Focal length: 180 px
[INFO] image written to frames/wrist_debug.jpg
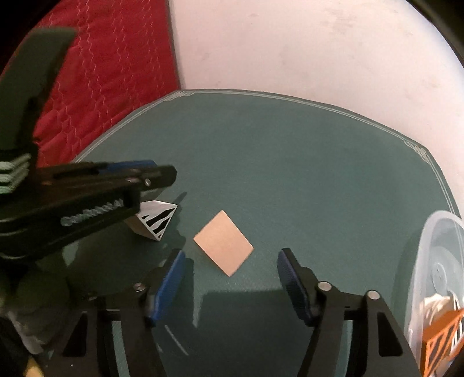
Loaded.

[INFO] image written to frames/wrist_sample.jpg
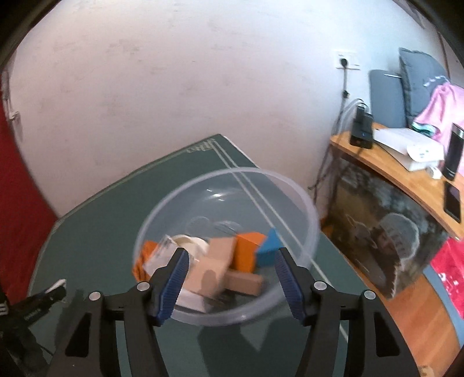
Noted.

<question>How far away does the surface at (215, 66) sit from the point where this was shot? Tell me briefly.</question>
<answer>Estimated at 16.4 inches.</answer>
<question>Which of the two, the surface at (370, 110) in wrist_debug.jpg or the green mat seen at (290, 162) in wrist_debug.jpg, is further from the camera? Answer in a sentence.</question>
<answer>The farther one is the surface at (370, 110) in wrist_debug.jpg.</answer>
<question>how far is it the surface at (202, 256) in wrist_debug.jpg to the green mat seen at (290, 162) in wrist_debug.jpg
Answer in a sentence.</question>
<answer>They're about 5.6 inches apart.</answer>
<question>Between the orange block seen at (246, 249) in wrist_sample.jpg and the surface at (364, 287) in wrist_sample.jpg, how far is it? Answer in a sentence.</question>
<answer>It's about 5.1 inches.</answer>
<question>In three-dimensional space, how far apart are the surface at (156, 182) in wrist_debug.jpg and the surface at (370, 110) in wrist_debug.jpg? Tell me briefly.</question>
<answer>Straight line: 18.5 inches.</answer>
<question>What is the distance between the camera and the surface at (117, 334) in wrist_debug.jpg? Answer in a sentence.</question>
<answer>The depth is 3.4 inches.</answer>
